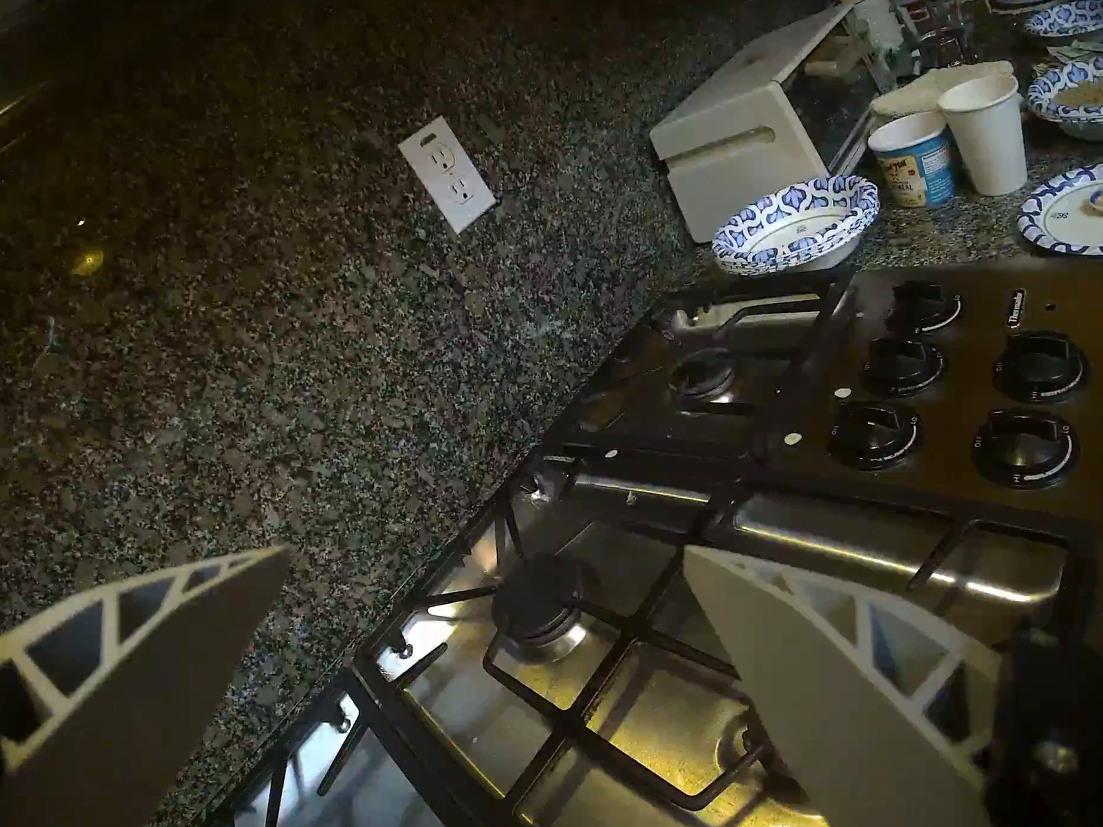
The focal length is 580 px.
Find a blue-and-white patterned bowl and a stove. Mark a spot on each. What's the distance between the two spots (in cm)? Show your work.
Blue-and-white patterned bowl: at (768, 230), depth ≈ 67.1 cm
Stove: at (540, 764), depth ≈ 33.9 cm
Difference across the image ≈ 52.5 cm
Depth difference = 67.1 − 33.9 = 33.2 cm
Straight-line distance = √(difference across the image² + depth difference²) = √(52.5² + 33.2²) = 62.1 cm
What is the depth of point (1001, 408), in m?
0.348
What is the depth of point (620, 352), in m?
0.682
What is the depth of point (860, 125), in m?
0.706
